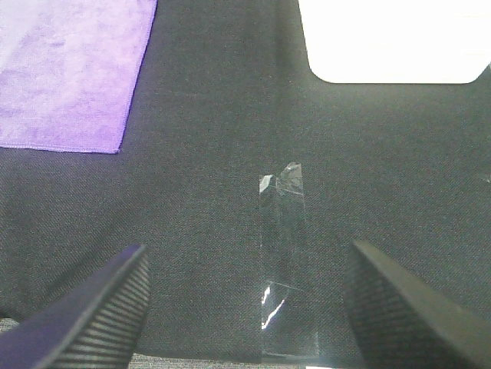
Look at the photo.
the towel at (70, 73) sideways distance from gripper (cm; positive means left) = 20
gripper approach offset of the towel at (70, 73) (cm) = 38
